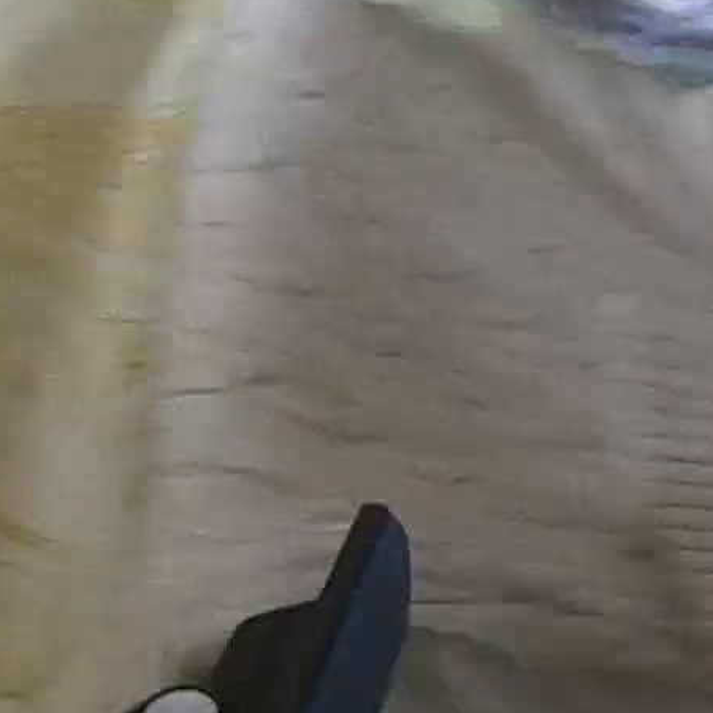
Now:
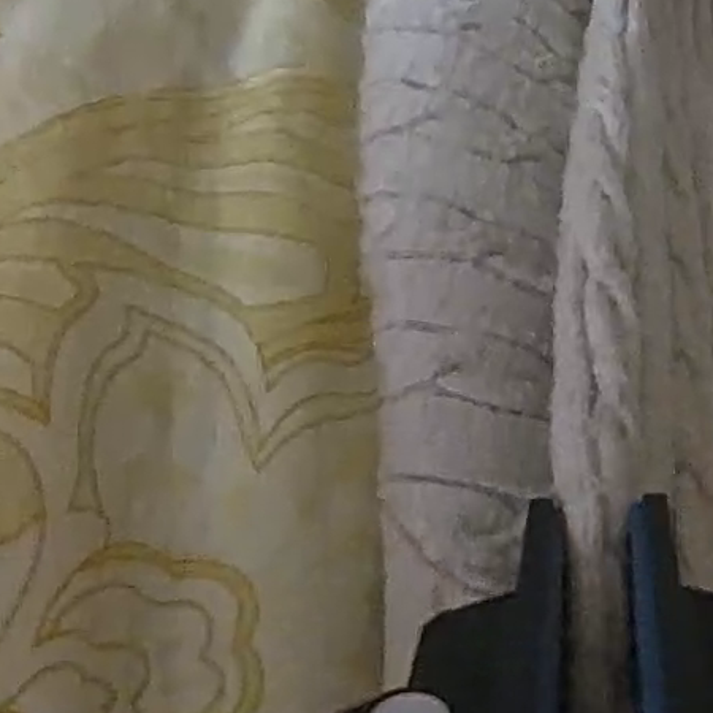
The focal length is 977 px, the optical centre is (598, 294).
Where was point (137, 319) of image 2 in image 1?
[13, 310]
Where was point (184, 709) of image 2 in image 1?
[4, 658]
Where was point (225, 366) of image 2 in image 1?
[82, 364]
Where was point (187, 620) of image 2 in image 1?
[17, 580]
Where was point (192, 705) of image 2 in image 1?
[11, 657]
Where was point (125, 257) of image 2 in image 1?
[14, 254]
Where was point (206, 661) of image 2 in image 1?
[26, 618]
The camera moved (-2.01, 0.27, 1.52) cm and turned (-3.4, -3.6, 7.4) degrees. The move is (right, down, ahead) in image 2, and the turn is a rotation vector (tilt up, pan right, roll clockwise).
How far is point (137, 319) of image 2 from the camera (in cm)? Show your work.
Match in image 1: (13, 310)
Lens distortion: too large to triangulate
Depth ≈ 14.2 cm
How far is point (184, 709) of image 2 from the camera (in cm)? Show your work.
Match in image 1: (4, 658)
Lens distortion: too large to triangulate
Depth ≈ 11.5 cm
